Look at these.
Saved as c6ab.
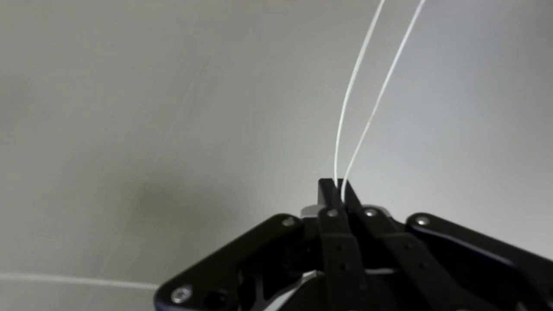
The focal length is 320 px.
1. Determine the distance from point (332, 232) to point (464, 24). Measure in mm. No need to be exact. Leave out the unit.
525
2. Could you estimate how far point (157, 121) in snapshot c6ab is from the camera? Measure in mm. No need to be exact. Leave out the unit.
436
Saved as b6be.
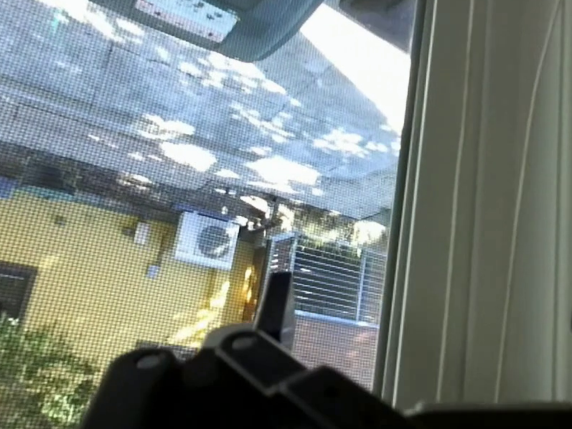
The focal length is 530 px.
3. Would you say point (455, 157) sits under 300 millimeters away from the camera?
Yes.
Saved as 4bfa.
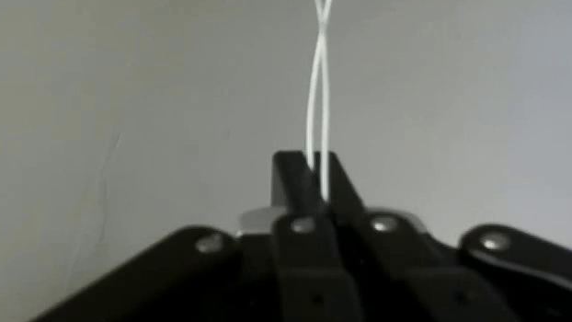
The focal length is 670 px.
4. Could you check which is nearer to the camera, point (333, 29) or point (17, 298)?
point (17, 298)
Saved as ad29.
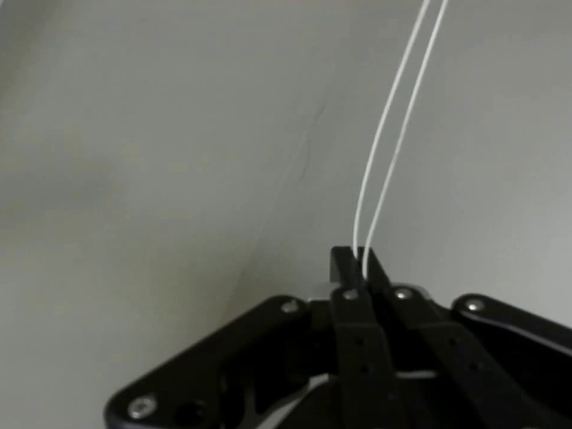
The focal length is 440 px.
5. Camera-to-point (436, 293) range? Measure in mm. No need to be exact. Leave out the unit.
414
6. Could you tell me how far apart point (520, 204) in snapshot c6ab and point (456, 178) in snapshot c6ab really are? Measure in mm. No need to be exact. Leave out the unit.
91
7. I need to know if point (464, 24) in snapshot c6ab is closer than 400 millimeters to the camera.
No.
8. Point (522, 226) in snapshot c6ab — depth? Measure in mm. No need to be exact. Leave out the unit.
439
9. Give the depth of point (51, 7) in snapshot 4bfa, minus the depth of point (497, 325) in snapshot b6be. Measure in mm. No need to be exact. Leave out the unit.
192
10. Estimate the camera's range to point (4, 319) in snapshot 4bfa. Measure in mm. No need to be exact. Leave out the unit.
432
